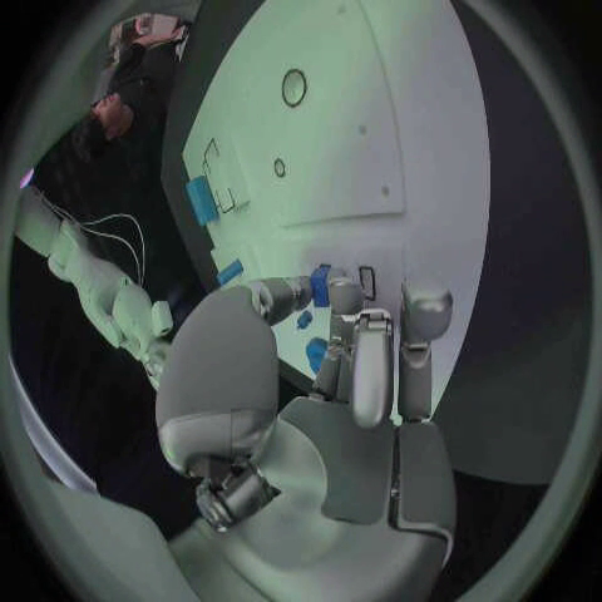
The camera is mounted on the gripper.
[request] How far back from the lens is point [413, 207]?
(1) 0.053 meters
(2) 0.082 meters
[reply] 2
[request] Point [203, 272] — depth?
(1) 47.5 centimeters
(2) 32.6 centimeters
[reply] 1
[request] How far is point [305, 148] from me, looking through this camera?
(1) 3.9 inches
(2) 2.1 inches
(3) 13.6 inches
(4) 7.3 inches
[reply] 1
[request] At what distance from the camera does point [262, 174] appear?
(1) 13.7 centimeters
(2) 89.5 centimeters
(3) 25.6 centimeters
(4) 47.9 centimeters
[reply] 1
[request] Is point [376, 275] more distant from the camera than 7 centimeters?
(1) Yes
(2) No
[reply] 1
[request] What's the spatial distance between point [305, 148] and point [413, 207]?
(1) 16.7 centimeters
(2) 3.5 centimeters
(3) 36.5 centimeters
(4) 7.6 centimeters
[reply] 4
